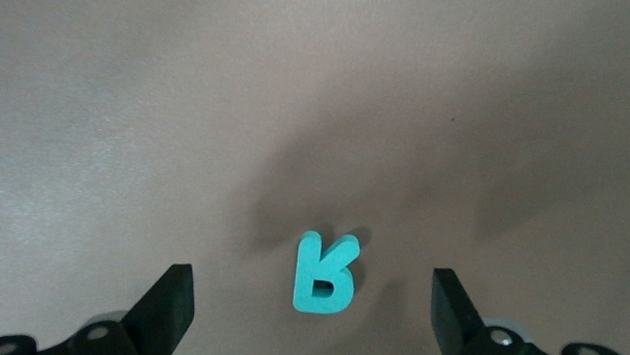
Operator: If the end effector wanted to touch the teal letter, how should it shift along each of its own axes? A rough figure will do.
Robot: The hand-frame displacement from the fingertips to the teal letter is 4mm right, 3mm up and 6mm forward.
